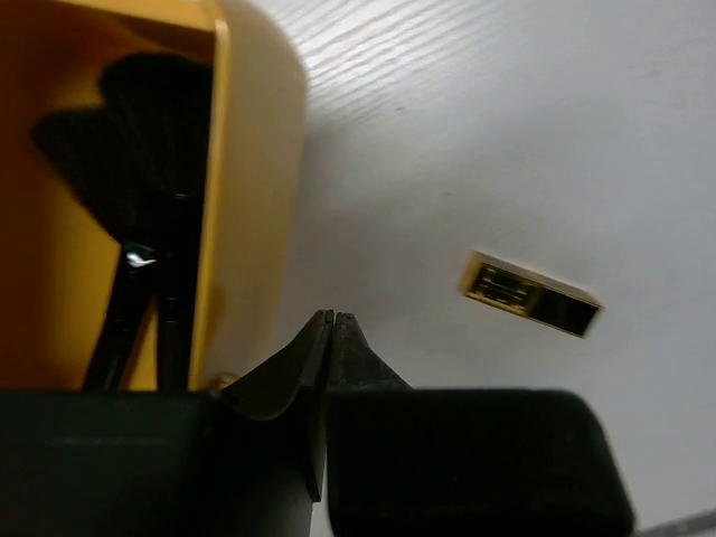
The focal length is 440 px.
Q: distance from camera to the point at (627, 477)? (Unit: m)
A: The depth is 0.301 meters.
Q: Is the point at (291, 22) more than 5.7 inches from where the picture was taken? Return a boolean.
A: true
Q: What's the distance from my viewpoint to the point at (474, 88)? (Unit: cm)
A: It's roughly 23.1 centimeters from the lens.
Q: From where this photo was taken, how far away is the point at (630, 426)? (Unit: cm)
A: About 28.9 centimeters.
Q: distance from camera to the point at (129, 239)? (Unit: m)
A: Looks like 0.149 meters.
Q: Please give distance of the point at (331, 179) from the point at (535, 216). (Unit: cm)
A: It's about 11.8 centimeters.
